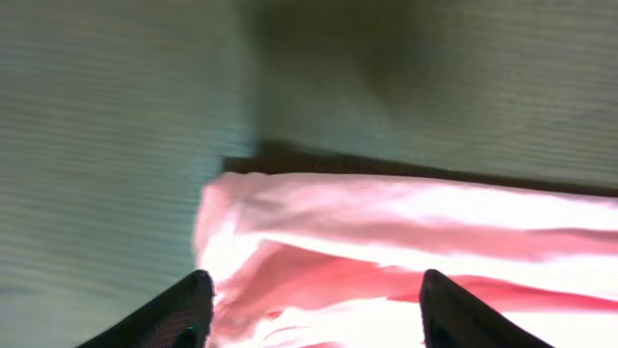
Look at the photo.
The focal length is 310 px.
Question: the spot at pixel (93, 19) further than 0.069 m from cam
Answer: Yes

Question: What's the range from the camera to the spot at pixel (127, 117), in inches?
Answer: 6.2 in

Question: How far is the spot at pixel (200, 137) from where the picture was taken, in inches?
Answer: 6.2 in

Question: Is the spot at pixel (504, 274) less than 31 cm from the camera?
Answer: Yes

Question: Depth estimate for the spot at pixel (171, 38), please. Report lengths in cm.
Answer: 14.6 cm

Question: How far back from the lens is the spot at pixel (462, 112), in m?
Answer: 0.153 m

